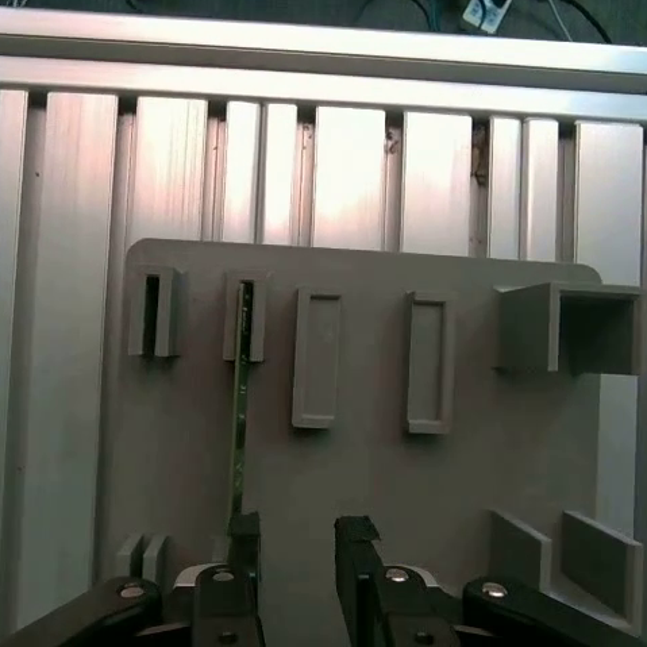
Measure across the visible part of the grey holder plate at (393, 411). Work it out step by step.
True size ~ 21.2 cm
Edge pixels: (107, 436), (596, 462)
Size in pixels = sqrt((596 - 107)**2 + (462 - 436)**2) = 490 px
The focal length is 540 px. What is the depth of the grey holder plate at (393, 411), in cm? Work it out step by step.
Depth = focal length * true size / size in pixels = 540 * 21.2 / 490 = 23.4 cm
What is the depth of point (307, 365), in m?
0.218
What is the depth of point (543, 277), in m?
0.234
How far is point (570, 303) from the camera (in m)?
0.210
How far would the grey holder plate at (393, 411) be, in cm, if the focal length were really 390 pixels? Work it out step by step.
Depth = focal length * true size / size in pixels = 390 * 21.2 / 490 = 16.9 cm
